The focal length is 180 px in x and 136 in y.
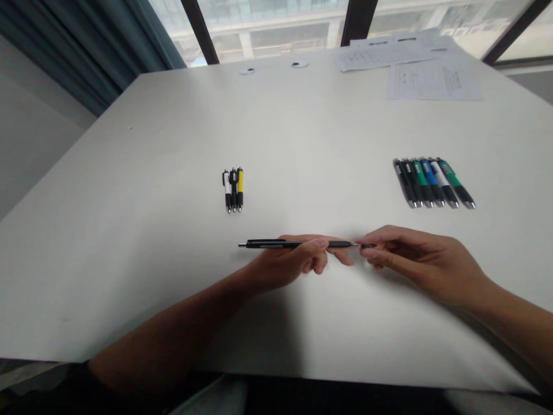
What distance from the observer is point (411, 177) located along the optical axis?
338 millimetres

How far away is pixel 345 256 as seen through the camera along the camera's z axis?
0.222 m

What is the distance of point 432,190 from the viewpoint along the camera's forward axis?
0.320m

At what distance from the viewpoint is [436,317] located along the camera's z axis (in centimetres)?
22.6

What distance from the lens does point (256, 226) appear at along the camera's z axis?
31.5 cm

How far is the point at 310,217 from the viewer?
33.8 cm

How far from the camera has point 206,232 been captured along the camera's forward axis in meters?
0.317

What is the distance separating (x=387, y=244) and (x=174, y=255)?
1.041 ft

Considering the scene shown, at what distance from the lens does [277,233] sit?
30.2 cm

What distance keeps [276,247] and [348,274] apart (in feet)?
0.438

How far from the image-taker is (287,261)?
0.654 feet

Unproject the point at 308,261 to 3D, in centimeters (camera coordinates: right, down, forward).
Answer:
(4.4, 10.1, 25.3)

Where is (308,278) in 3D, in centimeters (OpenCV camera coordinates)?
(4.5, 13.7, 26.2)

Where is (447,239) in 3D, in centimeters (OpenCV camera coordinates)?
(17.4, 4.4, 18.9)

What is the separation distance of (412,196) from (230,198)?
1.061ft
